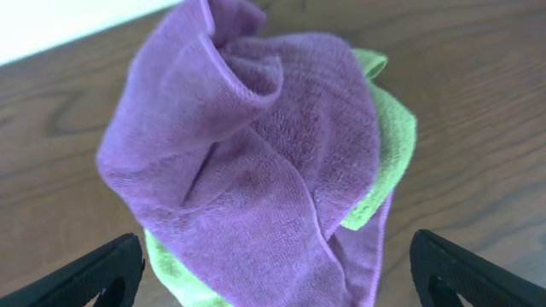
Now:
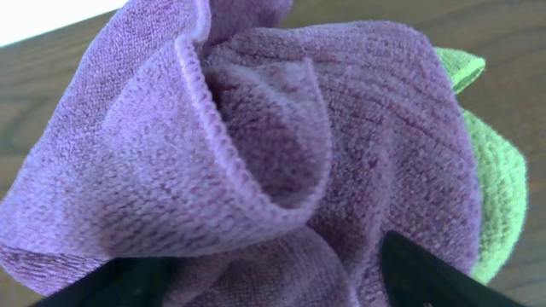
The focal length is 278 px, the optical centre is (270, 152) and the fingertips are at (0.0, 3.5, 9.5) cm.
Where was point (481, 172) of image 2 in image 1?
[384, 125]
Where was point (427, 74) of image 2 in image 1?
[347, 67]
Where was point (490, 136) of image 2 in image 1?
[390, 104]
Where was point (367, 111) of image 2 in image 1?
[312, 89]
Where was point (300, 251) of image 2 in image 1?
[276, 167]
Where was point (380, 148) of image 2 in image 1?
[319, 110]
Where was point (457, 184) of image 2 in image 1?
[364, 130]
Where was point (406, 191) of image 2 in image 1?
[337, 136]
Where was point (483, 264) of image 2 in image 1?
[383, 178]
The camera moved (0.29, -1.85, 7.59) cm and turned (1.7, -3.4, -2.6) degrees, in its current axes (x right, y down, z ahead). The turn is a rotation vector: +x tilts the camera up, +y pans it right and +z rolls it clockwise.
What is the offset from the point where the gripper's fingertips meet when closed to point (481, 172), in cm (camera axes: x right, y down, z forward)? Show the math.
Match in image 1: (384, 125)
Lens distortion: small
Corrected for the turn = (384, 125) rotated by (-1.7, 3.4, 2.6) degrees = (404, 138)
Shift in x = 404 - 481 = -77 px
Pixels from centre = 404 - 270 = 134 px
Depth = (focal length * move right - pixels from centre * move ahead) / shift = (278 * 0.29 - 134 * 7.59) / (-77) = (80.62 - 1017.06) / (-77) = -936.44 / (-77) = 12.2 cm
Right of the camera = (x - centre x) * depth / focal length = (481 - 270) * 12.2 / 278 = 9.3 cm
Down from the camera = (y - centre y) * depth / focal length = (172 - 152) * 12.2 / 278 = 0.9 cm
From the fingertips = (right, down, depth) - fingertips = (9.3, 0.9, 12.2) - (0.0, 3.5, 9.5) = (9.3, -2.6, 2.7) cm
Between the fingers? no
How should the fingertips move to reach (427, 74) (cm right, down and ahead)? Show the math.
Match in image 1: (347, 67)
Lens distortion: small
Corrected for the turn = (347, 67) rotated by (-1.7, 3.4, 2.6) degrees = (368, 78)
Shift in x = 368 - 427 = -59 px
Pixels from centre = 368 - 270 = 98 px
Depth = (focal length * move right - pixels from centre * move ahead) / shift = (278 * 0.29 - 98 * 7.59) / (-59) = (80.62 - 743.82) / (-59) = -663.2 / (-59) = 11.2 cm
Right of the camera = (x - centre x) * depth / focal length = (427 - 270) * 11.2 / 278 = 6.3 cm
Down from the camera = (y - centre y) * depth / focal length = (74 - 152) * 11.2 / 278 = -3.1 cm
From the fingertips = (right, down, depth) - fingertips = (6.3, -3.1, 11.2) - (0.0, 3.5, 9.5) = (6.3, -6.6, 1.7) cm
Between the fingers? no
